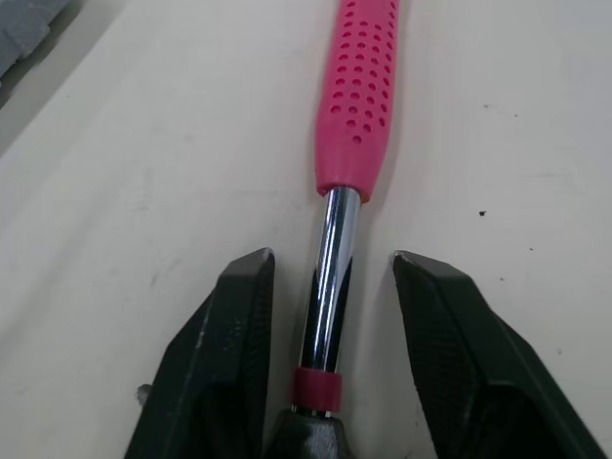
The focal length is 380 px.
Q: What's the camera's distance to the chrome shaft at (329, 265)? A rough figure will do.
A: The depth is 10cm.
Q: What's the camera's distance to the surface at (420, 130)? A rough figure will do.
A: The depth is 12cm.
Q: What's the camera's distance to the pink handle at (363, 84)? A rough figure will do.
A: The depth is 12cm.
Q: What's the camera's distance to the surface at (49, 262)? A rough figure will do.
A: The depth is 10cm.
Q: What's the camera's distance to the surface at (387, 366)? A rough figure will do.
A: The depth is 9cm.
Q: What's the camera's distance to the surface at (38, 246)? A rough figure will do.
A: The depth is 11cm.
